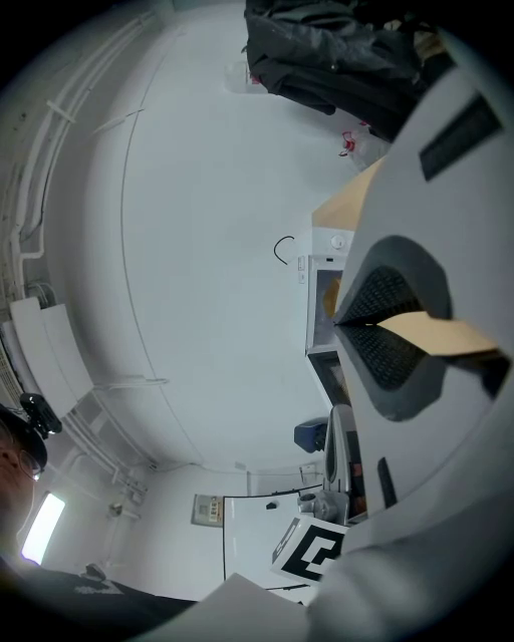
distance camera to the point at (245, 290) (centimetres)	97.0
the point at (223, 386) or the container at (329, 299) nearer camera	container at (329, 299)
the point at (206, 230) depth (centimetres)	84.0
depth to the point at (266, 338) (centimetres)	107.9
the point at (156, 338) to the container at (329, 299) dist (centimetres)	119.7
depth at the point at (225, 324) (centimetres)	103.2
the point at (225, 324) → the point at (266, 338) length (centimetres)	30.9
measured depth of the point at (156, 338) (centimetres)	103.7
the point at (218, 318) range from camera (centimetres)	101.6
